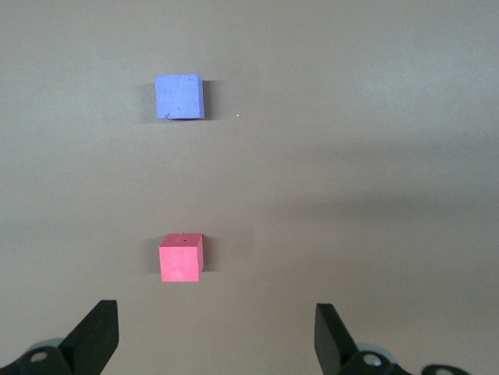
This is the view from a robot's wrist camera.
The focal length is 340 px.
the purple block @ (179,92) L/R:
Left
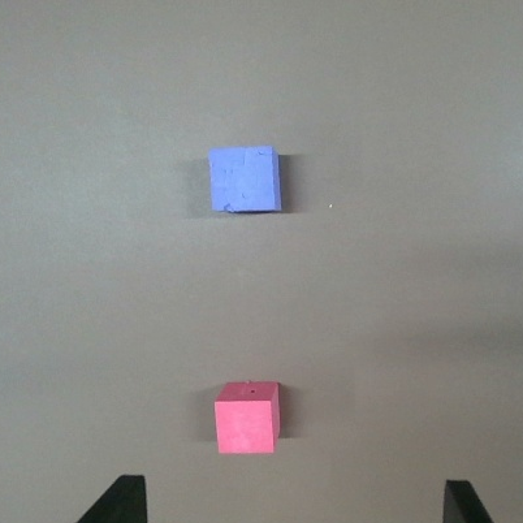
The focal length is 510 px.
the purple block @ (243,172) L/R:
Left
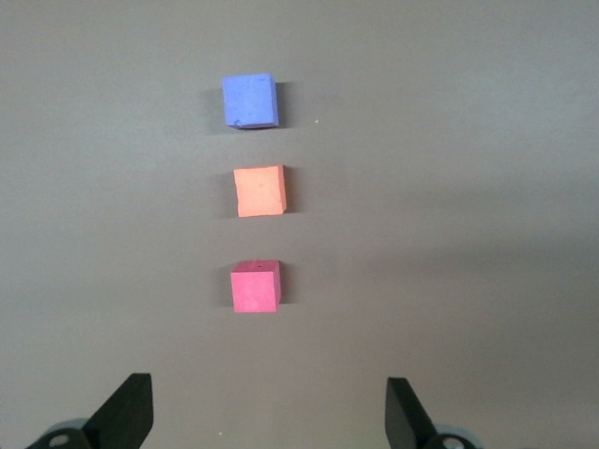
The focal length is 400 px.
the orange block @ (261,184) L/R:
Left
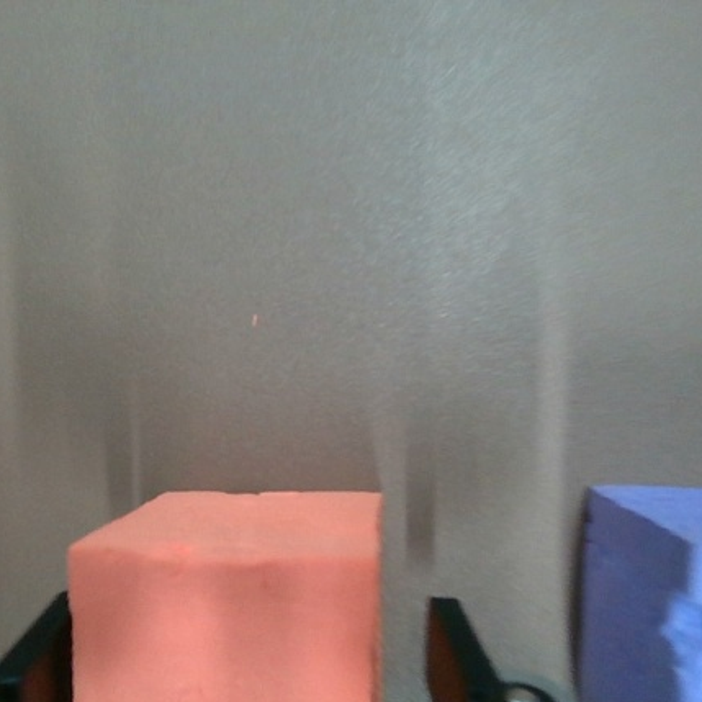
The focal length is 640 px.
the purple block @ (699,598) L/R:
Right
